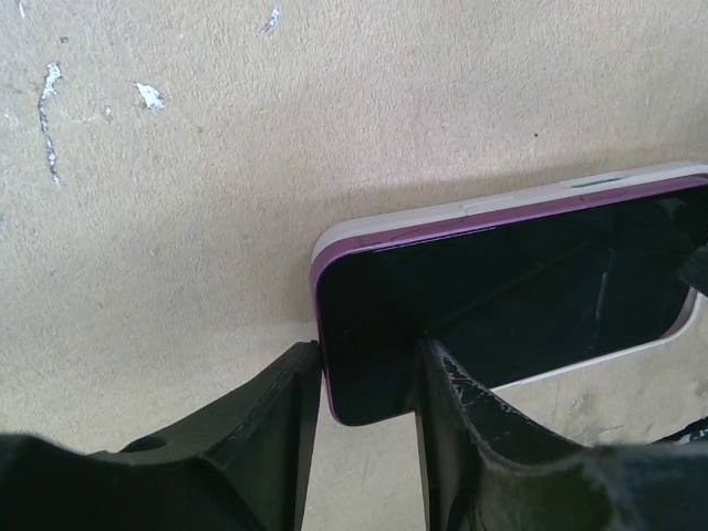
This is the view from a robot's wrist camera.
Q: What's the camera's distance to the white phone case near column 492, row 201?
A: About 14.7 cm.
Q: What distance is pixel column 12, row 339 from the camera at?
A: 14.7 cm from the camera.
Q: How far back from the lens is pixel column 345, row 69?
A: The camera is 13.2 cm from pixel column 345, row 69.
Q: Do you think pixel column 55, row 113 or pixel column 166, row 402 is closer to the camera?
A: It's pixel column 55, row 113.
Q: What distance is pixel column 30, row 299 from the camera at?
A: The camera is 14.3 cm from pixel column 30, row 299.
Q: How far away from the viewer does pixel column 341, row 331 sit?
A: Somewhere near 14.3 cm.
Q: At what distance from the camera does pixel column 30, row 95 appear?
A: It's 12.2 cm away.
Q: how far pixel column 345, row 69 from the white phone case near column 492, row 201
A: Somewhere around 5.9 cm.
